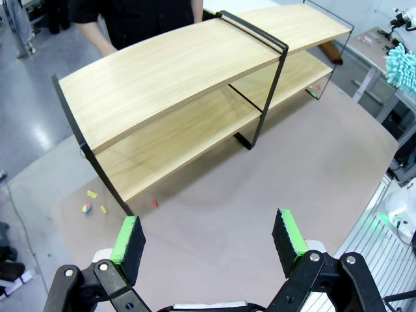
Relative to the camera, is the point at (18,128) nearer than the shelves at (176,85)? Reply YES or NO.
NO
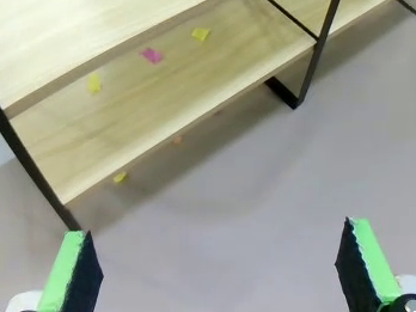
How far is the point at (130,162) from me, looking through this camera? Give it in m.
0.48 metres
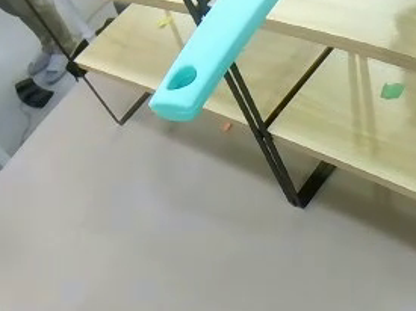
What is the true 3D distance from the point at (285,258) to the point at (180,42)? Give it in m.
0.34 metres
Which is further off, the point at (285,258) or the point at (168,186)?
the point at (168,186)
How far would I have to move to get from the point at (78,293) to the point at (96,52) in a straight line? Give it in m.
0.38 metres
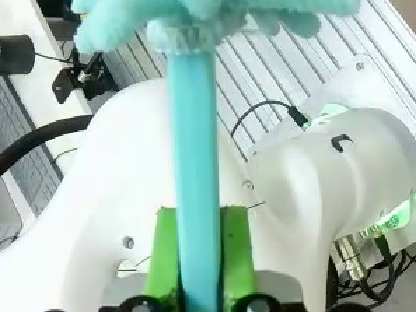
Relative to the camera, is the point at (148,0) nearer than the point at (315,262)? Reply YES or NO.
YES
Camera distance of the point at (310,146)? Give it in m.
0.47 metres
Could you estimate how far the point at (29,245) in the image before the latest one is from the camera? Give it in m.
0.91 metres
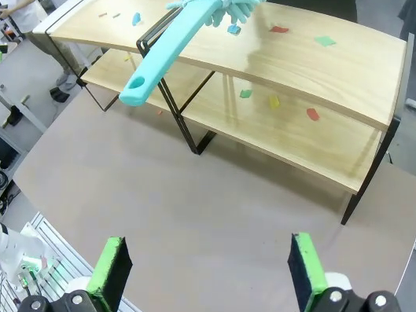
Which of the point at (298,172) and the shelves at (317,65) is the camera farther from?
the point at (298,172)
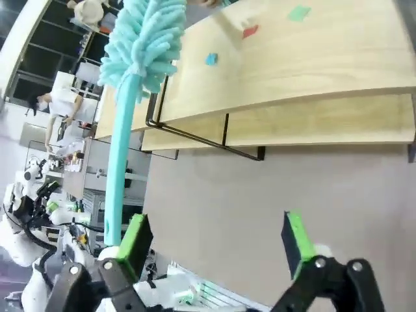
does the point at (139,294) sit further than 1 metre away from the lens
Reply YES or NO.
NO
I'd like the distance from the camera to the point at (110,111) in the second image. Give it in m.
0.51 metres
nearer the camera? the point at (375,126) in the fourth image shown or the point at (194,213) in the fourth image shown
the point at (194,213) in the fourth image shown
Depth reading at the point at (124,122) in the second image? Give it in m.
0.50 metres
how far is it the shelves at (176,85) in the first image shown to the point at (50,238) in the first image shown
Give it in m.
1.53 metres
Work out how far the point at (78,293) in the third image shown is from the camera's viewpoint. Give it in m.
0.80 metres
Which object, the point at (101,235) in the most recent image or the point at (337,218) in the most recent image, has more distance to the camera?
the point at (101,235) in the most recent image
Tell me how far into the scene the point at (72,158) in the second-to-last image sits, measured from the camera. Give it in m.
0.86 metres
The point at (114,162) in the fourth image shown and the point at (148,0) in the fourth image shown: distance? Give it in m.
0.27 metres
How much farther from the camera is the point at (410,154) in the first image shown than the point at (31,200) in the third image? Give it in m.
0.61 metres
